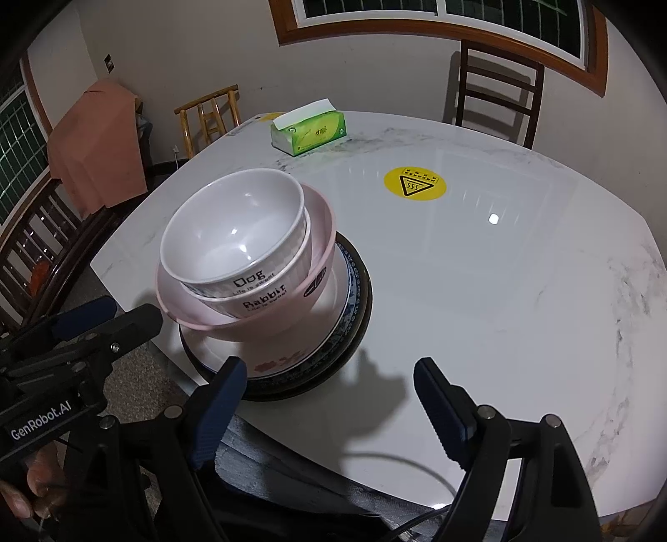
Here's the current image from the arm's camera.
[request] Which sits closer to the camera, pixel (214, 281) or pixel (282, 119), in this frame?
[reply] Pixel (214, 281)
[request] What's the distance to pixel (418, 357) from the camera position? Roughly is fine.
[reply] 213 millimetres
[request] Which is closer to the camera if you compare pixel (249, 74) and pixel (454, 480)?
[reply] Pixel (454, 480)
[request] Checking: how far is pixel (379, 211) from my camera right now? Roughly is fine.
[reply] 325 millimetres
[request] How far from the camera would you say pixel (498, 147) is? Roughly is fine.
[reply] 411 millimetres
